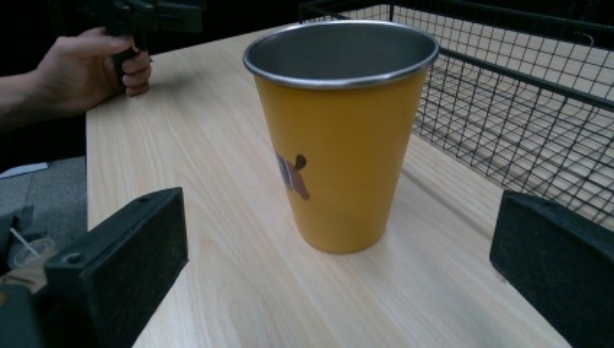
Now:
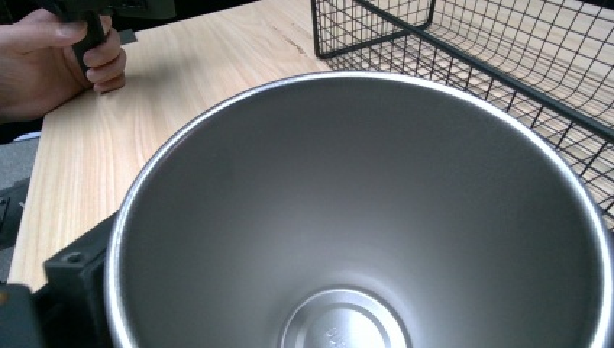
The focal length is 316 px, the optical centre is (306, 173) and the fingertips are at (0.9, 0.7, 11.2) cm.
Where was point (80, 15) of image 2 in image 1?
[135, 27]
